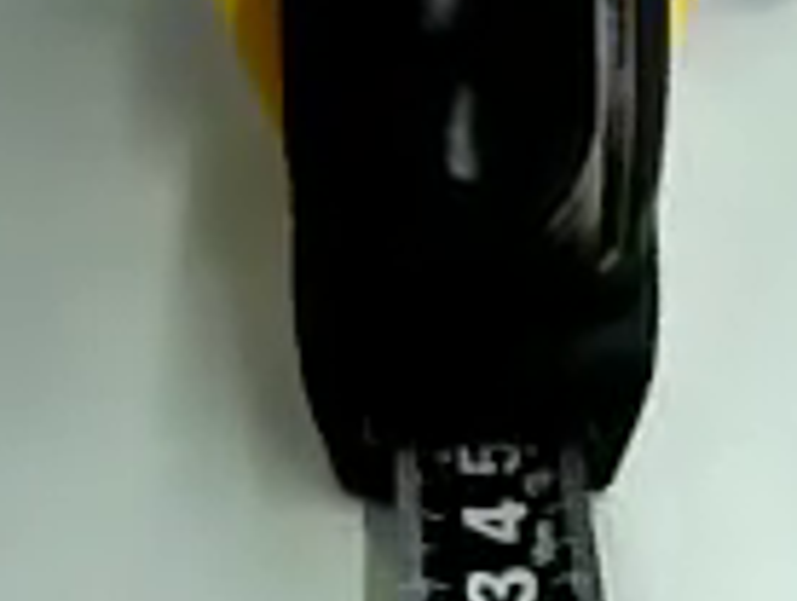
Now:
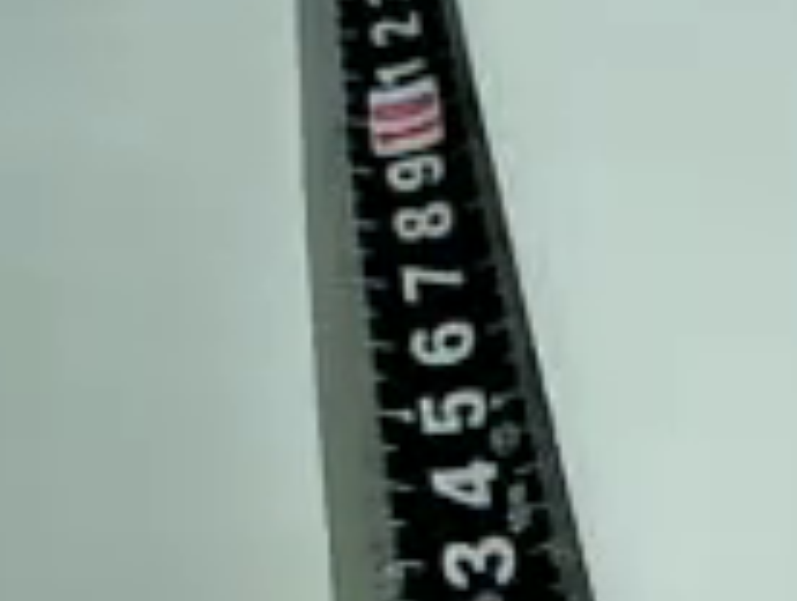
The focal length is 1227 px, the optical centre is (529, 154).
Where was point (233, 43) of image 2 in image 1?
out of view
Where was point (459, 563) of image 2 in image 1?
moved
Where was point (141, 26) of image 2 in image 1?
out of view
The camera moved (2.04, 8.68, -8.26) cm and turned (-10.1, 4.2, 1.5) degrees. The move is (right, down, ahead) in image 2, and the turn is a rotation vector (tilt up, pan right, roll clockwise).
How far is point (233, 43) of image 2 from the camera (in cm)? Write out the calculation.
In image 1: out of view, so can't triangulate
Depth by eye ≈ 19.8 cm
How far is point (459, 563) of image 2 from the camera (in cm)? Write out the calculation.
In image 1: it moved, so can't triangulate
Depth by eye ≈ 13.2 cm
